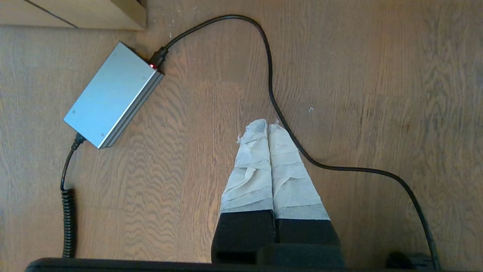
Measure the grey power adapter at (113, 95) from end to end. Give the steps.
Real span ≈ 21.0 cm
Endpoints: (83, 137), (141, 58)
Span in pixels = √((141 - 83)² + (137 - 58)²) = 98 px
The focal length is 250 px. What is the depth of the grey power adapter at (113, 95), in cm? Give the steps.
Depth = focal length × real span / span in pixels = 250 × 21.0 / 98 = 53.6 cm
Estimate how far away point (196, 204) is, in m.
0.581
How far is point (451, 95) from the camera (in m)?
0.540
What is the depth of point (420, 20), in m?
0.531
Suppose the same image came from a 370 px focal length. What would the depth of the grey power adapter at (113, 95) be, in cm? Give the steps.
Depth = focal length × real span / span in pixels = 370 × 21.0 / 98 = 79.3 cm
